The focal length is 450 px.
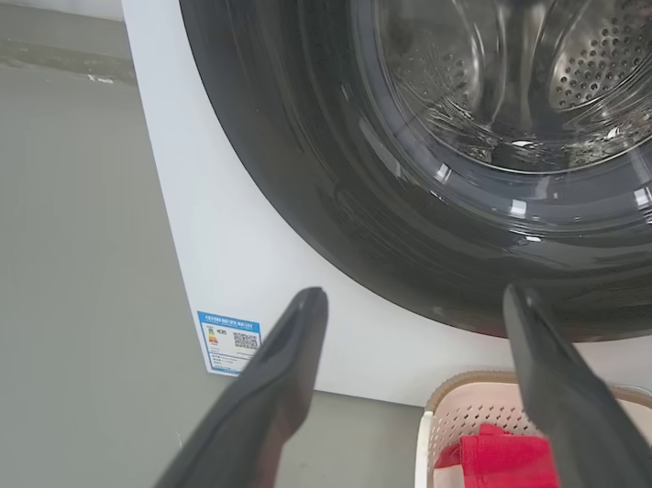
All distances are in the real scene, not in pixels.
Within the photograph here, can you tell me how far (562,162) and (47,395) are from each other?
640 millimetres

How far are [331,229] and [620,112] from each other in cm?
24.5

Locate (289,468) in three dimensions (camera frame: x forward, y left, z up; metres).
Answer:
(0.531, 0.039, -0.253)

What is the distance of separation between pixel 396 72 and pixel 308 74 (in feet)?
0.213

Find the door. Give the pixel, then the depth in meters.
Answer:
[285, 135], 0.317 meters

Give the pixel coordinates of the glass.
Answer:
(561, 43)

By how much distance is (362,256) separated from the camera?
0.365 meters

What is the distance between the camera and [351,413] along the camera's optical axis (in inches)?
22.73

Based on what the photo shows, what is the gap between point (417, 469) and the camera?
1.208ft

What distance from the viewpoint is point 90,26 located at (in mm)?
1206

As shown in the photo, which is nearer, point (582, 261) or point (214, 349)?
point (582, 261)

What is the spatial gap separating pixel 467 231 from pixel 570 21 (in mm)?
171

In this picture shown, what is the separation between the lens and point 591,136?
32.7 centimetres

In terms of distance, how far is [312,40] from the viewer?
287 millimetres

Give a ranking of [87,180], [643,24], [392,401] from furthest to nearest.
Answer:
[87,180] → [392,401] → [643,24]

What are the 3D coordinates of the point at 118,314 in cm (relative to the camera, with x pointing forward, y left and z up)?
(69.5, 28.5, -9.8)

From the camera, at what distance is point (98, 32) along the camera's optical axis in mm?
1177

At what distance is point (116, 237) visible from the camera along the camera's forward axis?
2.638 ft

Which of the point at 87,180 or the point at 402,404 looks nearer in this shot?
the point at 402,404
